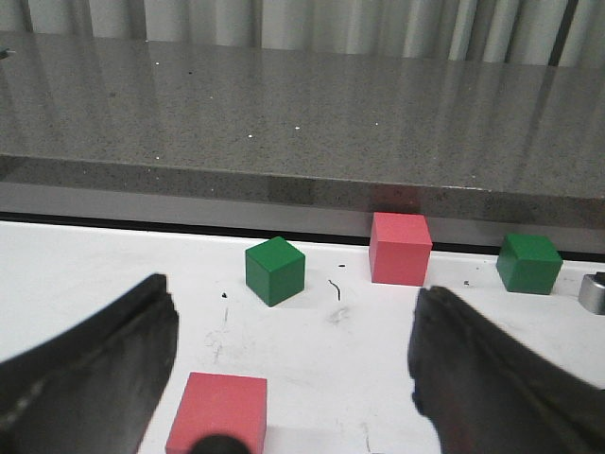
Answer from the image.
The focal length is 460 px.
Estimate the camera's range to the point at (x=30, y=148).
0.592 metres or so.

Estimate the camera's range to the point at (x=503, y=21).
1.022 metres or so.

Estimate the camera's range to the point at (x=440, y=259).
0.580 metres or so.

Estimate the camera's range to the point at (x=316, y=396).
0.407 metres or so.

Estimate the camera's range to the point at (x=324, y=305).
0.503 metres or so.

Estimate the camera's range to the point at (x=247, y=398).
0.331 metres or so.

